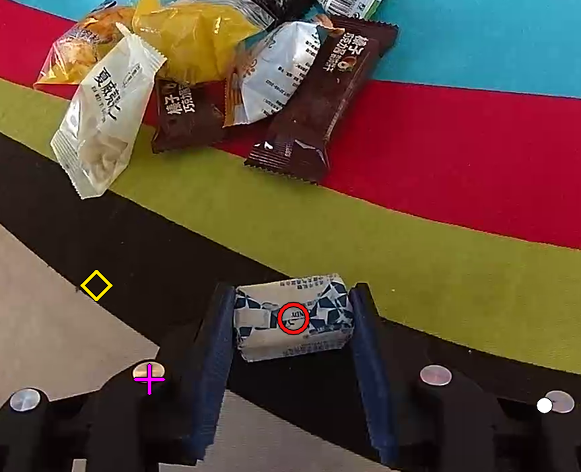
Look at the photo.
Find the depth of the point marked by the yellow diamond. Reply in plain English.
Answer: The point marked by the yellow diamond appears at a camera distance of 14.5 cm.
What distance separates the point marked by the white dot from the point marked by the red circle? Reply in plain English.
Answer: The straight-line distance between the point marked by the white dot and the point marked by the red circle is 7.1 cm.
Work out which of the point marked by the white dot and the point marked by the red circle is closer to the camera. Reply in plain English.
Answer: Depth-wise, of the point marked by the white dot and the point marked by the red circle, the nearer is the point marked by the white dot.
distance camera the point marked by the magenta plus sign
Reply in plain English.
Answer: In this image, the depth of the point marked by the magenta plus sign is roughly 7.8 cm.
